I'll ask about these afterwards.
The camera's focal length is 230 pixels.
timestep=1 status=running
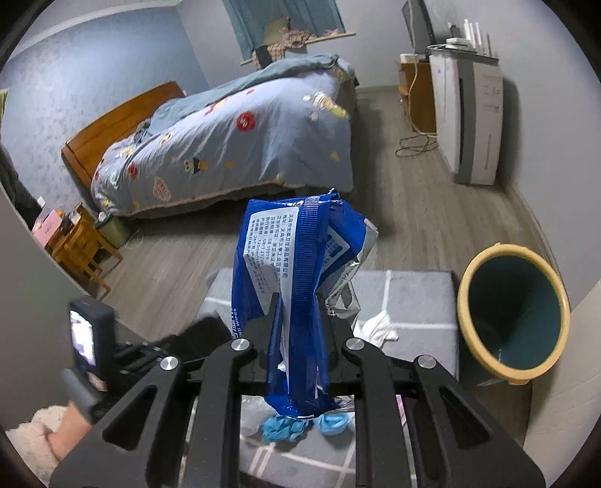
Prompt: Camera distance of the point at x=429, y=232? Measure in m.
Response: about 0.724 m

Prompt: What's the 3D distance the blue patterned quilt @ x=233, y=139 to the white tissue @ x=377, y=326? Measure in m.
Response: about 0.761 m

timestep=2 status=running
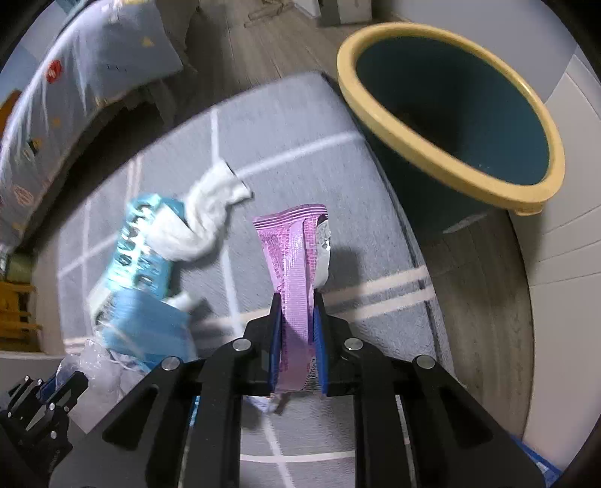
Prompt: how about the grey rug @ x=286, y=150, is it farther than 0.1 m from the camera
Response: yes

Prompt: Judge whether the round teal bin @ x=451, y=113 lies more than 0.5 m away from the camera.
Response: no

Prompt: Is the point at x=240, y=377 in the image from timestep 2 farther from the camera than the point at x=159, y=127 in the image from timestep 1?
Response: no

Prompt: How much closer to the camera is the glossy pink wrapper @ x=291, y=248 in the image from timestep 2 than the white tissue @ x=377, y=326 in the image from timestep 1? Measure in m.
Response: 0.226 m

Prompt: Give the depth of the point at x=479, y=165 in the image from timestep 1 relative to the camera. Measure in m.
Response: about 0.735 m

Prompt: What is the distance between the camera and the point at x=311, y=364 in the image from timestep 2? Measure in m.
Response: about 0.108 m

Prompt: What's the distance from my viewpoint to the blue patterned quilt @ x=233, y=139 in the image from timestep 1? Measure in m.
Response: about 0.761 m

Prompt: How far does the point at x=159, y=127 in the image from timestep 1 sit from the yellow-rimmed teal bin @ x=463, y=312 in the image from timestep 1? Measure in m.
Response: about 1.980 m

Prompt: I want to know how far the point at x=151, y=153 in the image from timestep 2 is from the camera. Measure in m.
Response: about 0.227 m

